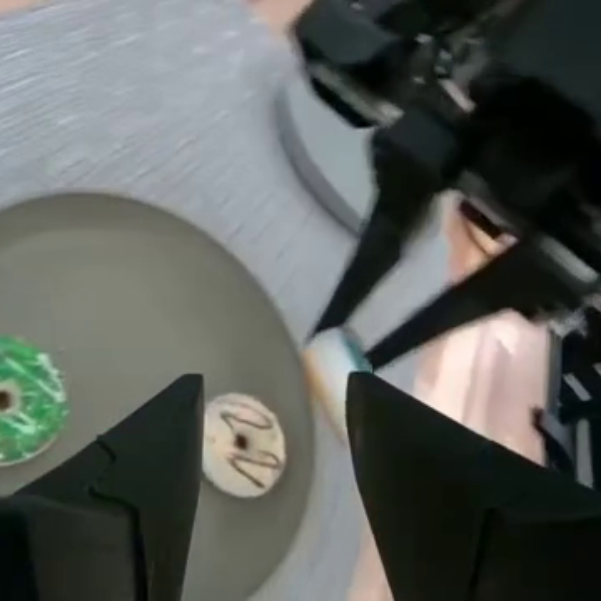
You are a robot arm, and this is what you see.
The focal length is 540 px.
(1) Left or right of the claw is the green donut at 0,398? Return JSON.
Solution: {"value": "left"}
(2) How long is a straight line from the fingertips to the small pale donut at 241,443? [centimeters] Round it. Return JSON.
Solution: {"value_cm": 16}
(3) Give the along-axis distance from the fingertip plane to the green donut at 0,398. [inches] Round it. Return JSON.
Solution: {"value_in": 3}
